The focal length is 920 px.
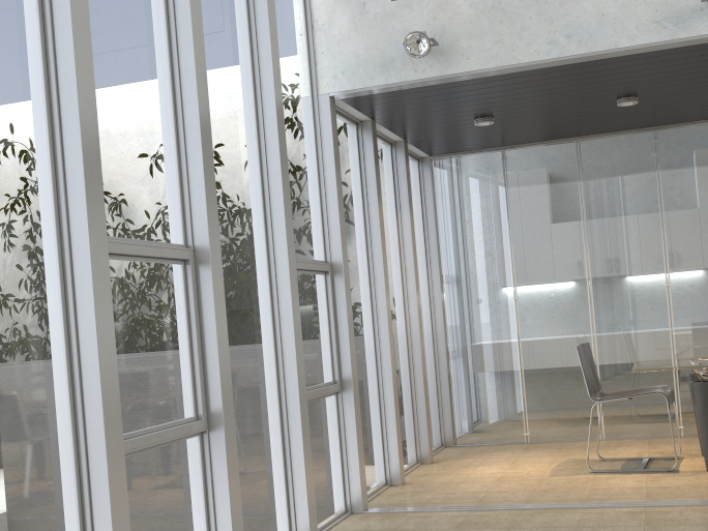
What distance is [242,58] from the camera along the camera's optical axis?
5014 millimetres

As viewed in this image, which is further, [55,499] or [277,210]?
[277,210]

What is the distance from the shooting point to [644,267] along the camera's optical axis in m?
7.92

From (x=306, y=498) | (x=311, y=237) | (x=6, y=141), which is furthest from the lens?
(x=311, y=237)

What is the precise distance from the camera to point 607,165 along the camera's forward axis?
8.08m

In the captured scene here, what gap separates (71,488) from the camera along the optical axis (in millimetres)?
3228

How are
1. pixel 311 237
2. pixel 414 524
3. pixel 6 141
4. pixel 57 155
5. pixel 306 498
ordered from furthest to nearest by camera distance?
pixel 311 237 → pixel 414 524 → pixel 306 498 → pixel 57 155 → pixel 6 141

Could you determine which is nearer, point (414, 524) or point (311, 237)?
point (414, 524)

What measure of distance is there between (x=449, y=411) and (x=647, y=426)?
5.80 ft

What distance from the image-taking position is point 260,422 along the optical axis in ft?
15.6

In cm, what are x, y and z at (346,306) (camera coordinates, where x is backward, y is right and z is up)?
(-588, -5, -27)

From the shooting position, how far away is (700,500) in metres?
5.26

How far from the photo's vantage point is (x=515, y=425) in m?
8.21

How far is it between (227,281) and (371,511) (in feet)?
6.78

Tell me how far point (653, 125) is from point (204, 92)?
484 centimetres

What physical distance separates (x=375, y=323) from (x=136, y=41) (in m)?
3.28

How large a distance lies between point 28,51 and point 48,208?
0.55 metres

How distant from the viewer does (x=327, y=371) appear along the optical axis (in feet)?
18.9

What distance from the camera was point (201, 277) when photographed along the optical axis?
417 cm

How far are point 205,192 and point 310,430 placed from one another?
1.82m

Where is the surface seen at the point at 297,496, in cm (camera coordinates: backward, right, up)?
(-497, -31, -126)

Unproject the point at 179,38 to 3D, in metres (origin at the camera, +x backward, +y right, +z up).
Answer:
(-4.25, -0.78, 1.02)
